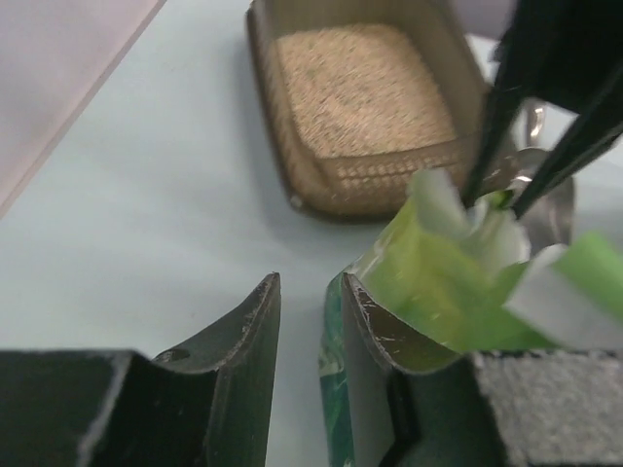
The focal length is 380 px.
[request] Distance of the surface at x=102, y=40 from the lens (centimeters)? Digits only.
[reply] 47.6
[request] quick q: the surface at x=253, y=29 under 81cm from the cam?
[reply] yes
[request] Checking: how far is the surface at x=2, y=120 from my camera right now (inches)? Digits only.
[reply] 15.0
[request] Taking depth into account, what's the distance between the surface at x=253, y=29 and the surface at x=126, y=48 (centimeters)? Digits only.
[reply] 19.8
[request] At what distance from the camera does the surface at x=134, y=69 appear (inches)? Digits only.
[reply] 19.6
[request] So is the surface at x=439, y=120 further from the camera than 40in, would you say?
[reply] no
